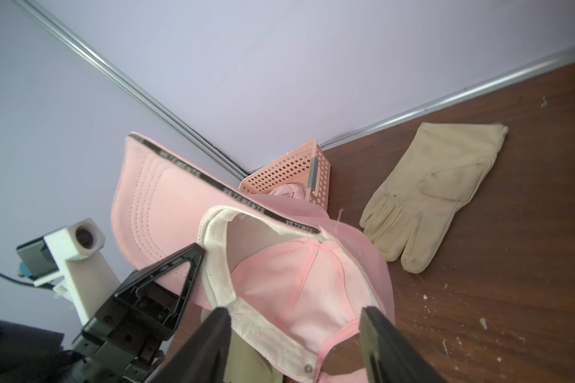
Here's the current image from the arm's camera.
Euclidean distance to the white sweatband at (x=219, y=267) from fingertips (mm): 142
the glove at (x=433, y=187) distance from lens (mm): 330
lateral move to align with the glove at (x=433, y=187) (mm): 224 to the right
